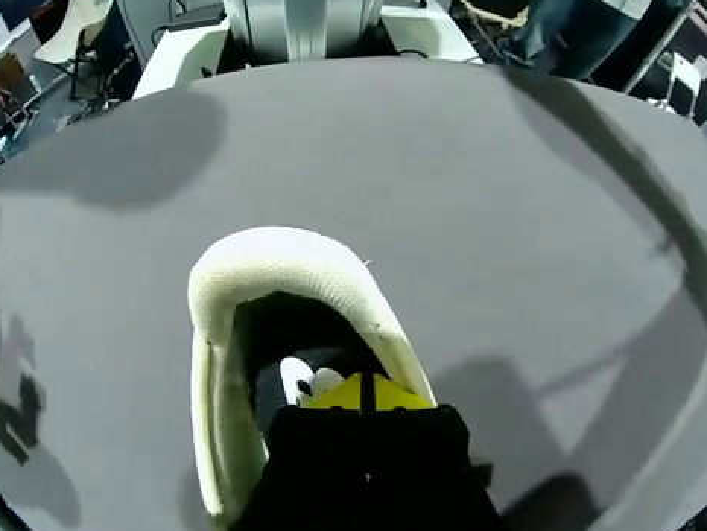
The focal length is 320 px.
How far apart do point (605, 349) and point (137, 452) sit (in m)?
0.335

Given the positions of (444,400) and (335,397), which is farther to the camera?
(444,400)

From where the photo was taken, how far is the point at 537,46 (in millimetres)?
770

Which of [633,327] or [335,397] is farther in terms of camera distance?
[633,327]

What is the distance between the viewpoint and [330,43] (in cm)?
51.4

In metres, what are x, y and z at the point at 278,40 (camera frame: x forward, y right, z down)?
(0.502, -0.155, -0.432)

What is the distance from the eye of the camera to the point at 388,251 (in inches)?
7.85

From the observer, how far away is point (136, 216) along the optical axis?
20.0cm

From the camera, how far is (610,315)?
0.190m

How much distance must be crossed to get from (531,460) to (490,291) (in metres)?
0.118

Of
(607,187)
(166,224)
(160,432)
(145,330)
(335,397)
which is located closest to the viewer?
(335,397)

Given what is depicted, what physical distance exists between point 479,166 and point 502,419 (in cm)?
18.2

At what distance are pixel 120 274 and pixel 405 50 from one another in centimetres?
69.2

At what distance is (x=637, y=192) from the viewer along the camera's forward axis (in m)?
0.235

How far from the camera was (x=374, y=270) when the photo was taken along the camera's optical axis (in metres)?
0.195

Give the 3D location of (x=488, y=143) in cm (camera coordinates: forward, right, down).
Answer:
(23.5, 11.0, -10.1)

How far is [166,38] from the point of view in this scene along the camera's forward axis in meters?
0.616

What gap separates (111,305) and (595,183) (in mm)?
412

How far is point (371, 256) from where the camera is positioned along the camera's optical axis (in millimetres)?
198

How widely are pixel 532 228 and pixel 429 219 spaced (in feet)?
0.268

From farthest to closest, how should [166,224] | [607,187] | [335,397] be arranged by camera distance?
[607,187], [166,224], [335,397]

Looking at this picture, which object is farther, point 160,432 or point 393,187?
point 393,187

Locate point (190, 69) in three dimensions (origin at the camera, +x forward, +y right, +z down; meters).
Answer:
(0.560, -0.379, -0.434)
